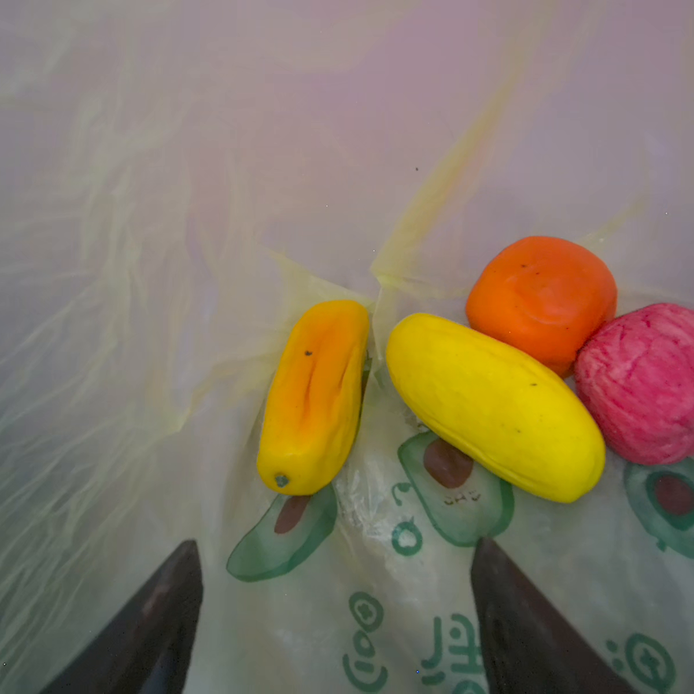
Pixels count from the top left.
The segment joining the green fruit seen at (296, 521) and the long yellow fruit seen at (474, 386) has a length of 11 cm.
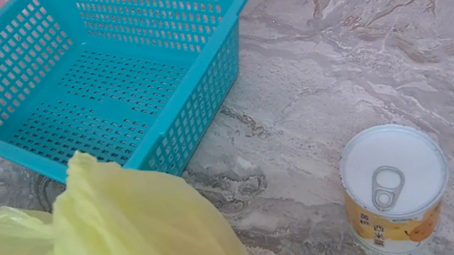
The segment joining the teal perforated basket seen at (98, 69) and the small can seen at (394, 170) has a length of 43 cm.
